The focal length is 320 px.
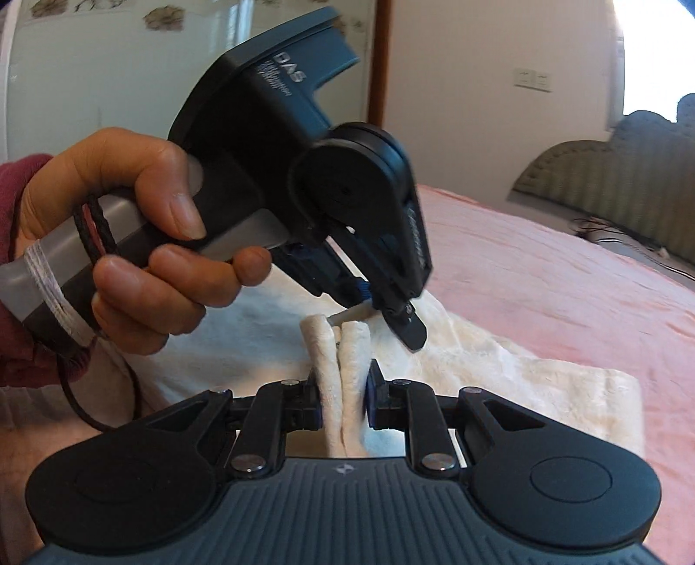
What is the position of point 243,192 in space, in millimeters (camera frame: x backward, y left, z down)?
(-136, 47, -45)

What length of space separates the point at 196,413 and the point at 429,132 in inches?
65.31

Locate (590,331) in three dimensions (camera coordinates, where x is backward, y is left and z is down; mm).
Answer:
(-295, -279, 45)

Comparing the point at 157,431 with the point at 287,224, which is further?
the point at 287,224

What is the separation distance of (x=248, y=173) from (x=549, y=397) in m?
0.240

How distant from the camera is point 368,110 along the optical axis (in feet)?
5.006

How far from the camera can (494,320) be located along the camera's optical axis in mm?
310

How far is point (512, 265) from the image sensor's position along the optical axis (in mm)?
430

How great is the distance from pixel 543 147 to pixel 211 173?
4.815ft

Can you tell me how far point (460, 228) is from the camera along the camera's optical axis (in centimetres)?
54.9

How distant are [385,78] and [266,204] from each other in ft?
5.635

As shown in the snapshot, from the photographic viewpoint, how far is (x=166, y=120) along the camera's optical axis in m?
0.759

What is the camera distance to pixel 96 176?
99mm

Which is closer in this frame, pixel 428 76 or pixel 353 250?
pixel 353 250

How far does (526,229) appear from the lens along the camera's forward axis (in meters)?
0.593

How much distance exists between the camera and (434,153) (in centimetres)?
147.3

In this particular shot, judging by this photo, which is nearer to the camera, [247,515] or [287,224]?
[247,515]

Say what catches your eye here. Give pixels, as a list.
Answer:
- dark red sleeve (18,183)
